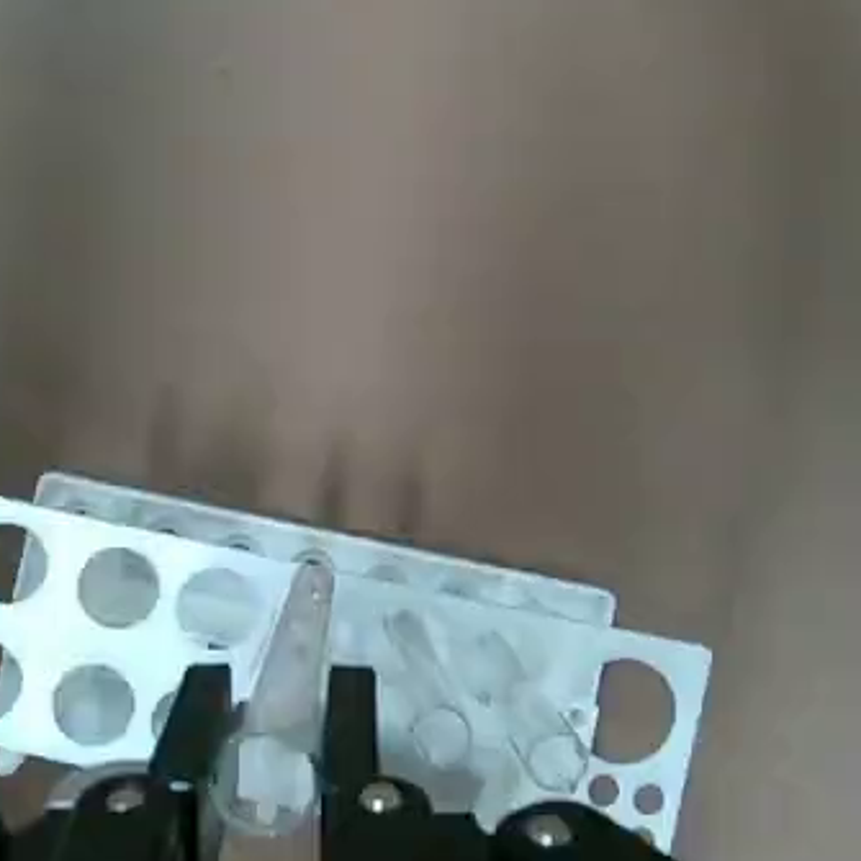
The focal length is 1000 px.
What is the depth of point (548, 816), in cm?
10.5
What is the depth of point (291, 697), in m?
0.157
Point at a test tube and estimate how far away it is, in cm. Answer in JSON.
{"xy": [443, 736], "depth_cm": 28.8}
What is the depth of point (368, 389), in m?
0.384
